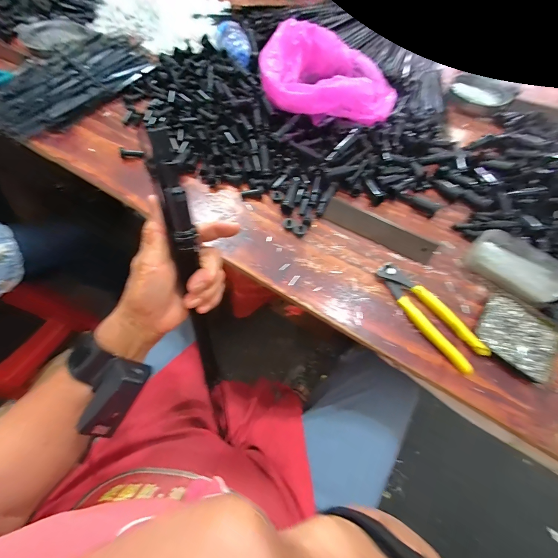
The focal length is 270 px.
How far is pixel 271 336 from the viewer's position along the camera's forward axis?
3.514ft

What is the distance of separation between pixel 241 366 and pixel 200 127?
83.7 centimetres

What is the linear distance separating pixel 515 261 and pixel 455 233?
0.288 feet

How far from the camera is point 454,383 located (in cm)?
33.7

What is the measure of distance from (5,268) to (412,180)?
0.870 meters

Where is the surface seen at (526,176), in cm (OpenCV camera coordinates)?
(43.8, -18.2, 47.6)

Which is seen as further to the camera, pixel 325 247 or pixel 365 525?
pixel 325 247

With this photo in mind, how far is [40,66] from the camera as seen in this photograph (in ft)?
1.780

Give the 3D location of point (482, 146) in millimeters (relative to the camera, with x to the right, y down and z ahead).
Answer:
(405, -263, 536)

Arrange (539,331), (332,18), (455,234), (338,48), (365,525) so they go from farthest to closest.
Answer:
(332,18) > (338,48) > (455,234) > (539,331) > (365,525)

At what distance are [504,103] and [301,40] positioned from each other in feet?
1.620

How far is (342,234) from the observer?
1.395ft

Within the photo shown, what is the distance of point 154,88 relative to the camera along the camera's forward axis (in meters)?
0.553

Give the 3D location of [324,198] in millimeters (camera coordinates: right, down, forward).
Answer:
(74, -132, 439)

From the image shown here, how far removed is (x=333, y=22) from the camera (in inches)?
23.72

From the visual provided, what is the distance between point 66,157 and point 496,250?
723 millimetres

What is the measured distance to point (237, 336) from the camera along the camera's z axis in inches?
41.55

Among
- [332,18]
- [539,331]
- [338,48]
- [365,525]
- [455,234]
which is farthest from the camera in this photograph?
[332,18]

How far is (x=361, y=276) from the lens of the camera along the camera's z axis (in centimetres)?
39.2

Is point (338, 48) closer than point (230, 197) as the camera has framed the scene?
No

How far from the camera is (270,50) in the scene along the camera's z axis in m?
0.449

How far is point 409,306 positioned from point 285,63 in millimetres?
441
